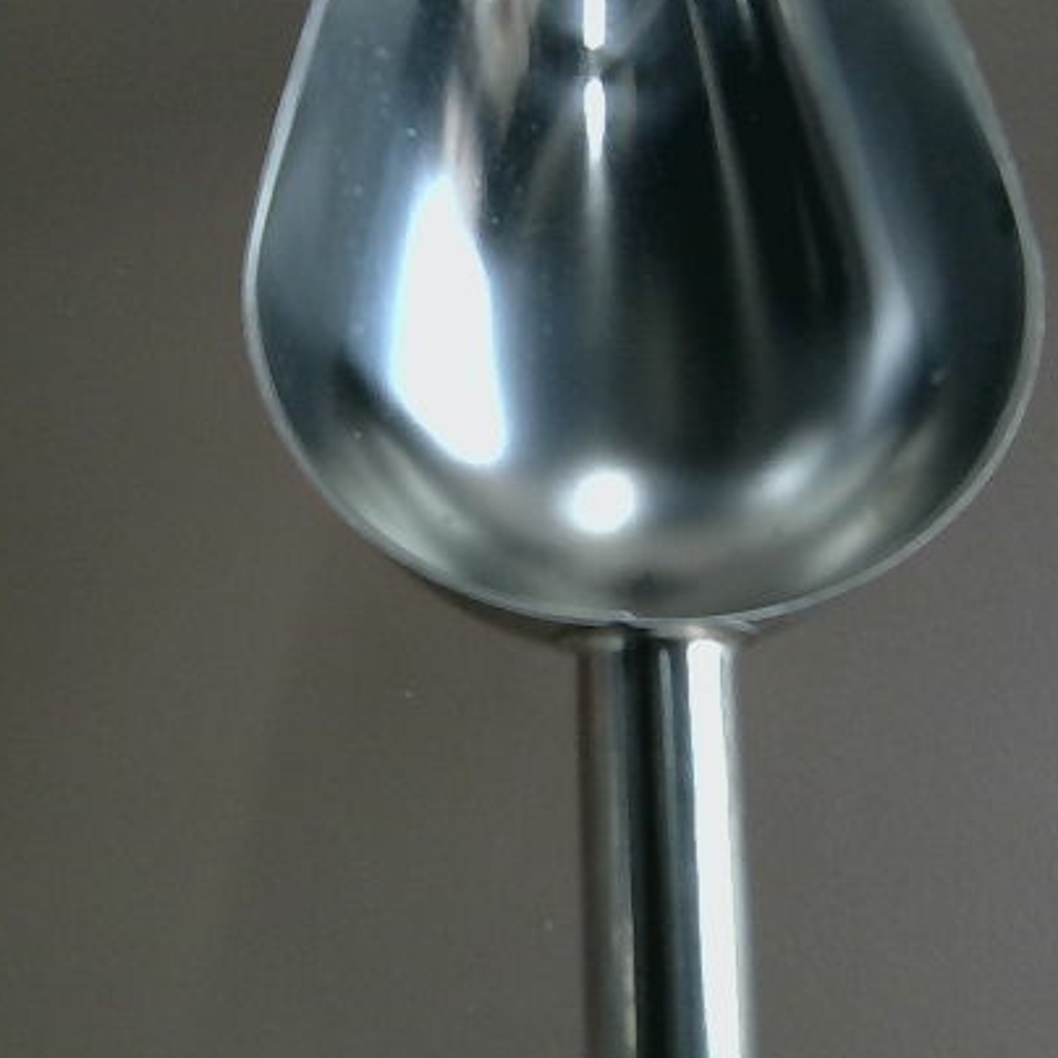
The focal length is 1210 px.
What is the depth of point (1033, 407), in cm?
29.9
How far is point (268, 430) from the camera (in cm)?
30.2
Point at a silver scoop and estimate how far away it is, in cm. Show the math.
Pixel: (642, 294)
Edge pixels: (318, 484), (978, 484)
Size in pixels = 978 - 318 = 660 px
True size ≈ 7.8 cm
Distance = focal length * true size / size in pixels = 1210 * 7.8 / 660 = 14.3 cm
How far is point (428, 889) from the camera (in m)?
0.274
